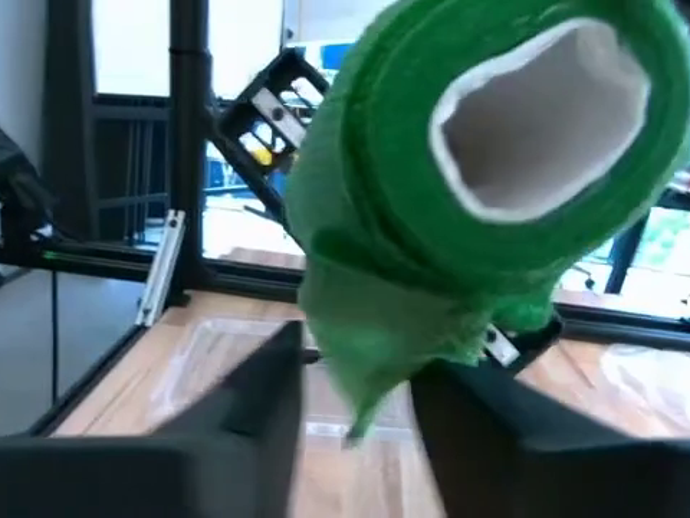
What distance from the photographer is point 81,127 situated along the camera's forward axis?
2.230 metres

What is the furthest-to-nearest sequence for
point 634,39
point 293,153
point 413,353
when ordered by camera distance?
point 293,153, point 413,353, point 634,39

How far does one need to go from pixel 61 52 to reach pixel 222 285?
2187 mm

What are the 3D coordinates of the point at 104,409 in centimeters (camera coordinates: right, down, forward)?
(-20.4, 12.8, 38.1)

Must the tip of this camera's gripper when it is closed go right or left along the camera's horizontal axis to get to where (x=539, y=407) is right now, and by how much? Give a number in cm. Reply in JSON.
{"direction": "right", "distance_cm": 2.4}

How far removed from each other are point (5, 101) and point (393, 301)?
2791mm

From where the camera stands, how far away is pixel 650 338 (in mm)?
614

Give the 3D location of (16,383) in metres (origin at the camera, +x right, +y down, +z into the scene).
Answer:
(-1.079, 0.409, 1.453)

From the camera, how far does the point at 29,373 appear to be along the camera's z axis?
1507 mm

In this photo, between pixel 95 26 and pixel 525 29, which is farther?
pixel 95 26

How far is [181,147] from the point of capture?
0.550 meters

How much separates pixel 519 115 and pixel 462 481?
0.195 ft

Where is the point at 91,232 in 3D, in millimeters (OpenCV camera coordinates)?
(-1363, -143, 2417)

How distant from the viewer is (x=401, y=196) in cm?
6.8

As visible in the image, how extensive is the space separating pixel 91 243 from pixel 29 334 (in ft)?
4.526

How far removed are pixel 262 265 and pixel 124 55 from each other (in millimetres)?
2113

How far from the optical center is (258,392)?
7.1 cm

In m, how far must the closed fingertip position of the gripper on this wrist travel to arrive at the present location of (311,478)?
0.277

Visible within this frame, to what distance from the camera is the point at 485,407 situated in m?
0.069

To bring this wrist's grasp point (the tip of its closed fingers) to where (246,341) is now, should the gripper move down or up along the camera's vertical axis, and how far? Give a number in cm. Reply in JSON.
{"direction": "down", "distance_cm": 7.2}

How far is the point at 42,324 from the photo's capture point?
5.863 feet

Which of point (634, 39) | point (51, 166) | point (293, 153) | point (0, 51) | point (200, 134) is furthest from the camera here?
point (51, 166)

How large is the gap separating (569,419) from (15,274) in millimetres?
2667

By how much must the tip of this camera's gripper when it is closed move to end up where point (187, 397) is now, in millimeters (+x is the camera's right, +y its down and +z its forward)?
(-145, 105, 299)

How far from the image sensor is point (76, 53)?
2118 mm

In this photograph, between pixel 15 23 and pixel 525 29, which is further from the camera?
pixel 15 23
